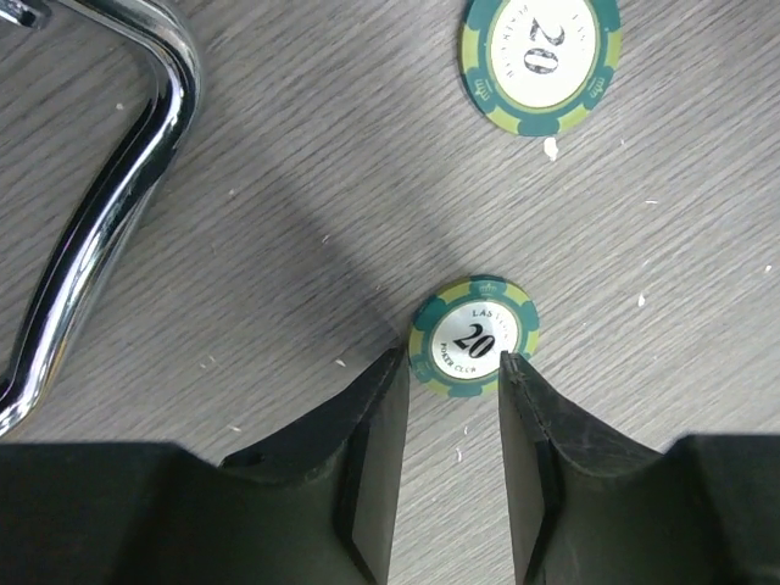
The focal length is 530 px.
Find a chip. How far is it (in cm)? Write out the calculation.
Location: (475, 322)
Endpoints: (421, 382), (521, 289)
Apparent span = sqrt((521 - 421)**2 + (382 - 289)**2) = 137 px
Actual span ~ 4.0 cm
Depth = focal length * actual span / apparent span = 530 * 4.0 / 137 = 15.5 cm
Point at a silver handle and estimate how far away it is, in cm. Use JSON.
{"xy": [88, 265], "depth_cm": 10.7}
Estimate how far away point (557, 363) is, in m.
0.170
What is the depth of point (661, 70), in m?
0.134
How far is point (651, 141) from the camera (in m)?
0.143
